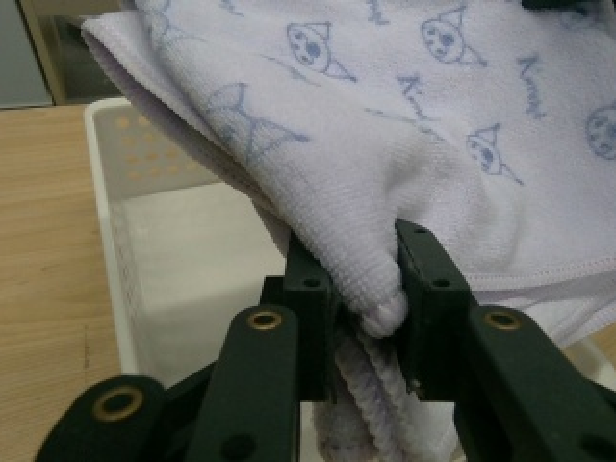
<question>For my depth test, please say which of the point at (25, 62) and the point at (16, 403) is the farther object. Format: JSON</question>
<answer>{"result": "point at (25, 62)"}</answer>
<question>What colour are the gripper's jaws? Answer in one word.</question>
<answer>Black</answer>
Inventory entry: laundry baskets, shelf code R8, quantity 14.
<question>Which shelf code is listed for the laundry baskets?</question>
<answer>R8</answer>
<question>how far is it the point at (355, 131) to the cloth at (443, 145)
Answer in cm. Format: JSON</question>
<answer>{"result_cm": 3.9}</answer>
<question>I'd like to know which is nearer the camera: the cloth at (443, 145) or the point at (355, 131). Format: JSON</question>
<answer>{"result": "point at (355, 131)"}</answer>
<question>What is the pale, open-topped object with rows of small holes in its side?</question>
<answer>A plastic basket</answer>
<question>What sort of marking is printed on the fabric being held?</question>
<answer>It has blue line drawings of a cartoon character's face along with some lettering.</answer>
